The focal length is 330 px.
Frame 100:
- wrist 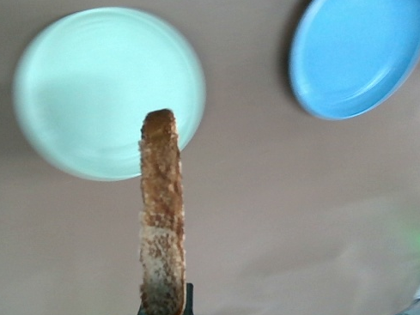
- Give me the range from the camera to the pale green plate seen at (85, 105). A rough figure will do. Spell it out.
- Three hundred eighty-two millimetres
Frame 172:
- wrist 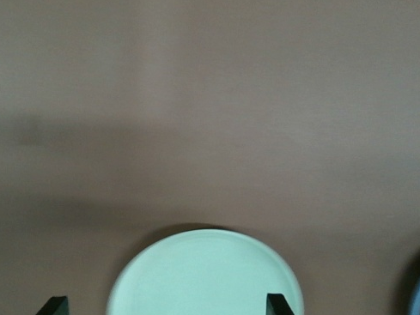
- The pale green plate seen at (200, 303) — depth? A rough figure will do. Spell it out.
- Three hundred fifty-one millimetres
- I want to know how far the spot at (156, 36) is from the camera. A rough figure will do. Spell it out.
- Three hundred twenty-one millimetres
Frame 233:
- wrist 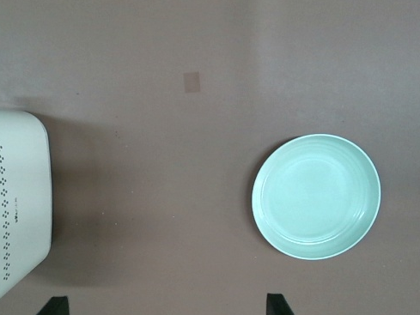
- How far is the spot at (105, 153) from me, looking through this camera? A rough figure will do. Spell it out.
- Five hundred eighteen millimetres
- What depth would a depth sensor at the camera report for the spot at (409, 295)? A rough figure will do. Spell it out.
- Five hundred sixty-seven millimetres
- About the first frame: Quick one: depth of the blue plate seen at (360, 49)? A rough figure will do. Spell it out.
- Four hundred seventy-six millimetres
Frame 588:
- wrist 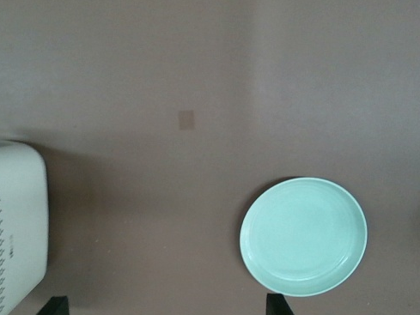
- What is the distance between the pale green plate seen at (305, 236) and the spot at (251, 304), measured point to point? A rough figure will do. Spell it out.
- One hundred fifty-two millimetres
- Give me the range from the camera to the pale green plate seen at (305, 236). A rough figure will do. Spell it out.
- Five hundred forty-one millimetres
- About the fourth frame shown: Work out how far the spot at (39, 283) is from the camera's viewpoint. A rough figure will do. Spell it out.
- Five hundred fifty-four millimetres
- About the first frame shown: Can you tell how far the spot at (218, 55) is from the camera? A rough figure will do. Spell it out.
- Four hundred seventeen millimetres
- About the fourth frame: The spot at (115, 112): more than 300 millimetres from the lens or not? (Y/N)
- Y
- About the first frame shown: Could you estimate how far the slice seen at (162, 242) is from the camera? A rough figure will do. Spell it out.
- One hundred twenty-two millimetres
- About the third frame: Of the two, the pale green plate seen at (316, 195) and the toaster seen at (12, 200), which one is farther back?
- The pale green plate
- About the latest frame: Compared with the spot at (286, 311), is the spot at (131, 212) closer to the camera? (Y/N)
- N
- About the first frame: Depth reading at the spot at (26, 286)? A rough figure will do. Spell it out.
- Four hundred eighty-seven millimetres
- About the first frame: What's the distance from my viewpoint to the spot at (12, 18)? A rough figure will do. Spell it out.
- Three hundred twenty-five millimetres
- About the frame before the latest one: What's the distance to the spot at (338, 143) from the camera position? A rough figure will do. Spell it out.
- Five hundred seventeen millimetres
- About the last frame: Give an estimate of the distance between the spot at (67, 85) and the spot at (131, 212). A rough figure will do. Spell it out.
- Two hundred twenty-four millimetres
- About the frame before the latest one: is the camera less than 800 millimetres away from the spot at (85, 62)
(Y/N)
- Y
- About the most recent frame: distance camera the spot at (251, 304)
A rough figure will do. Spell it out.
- Five hundred sixty-four millimetres
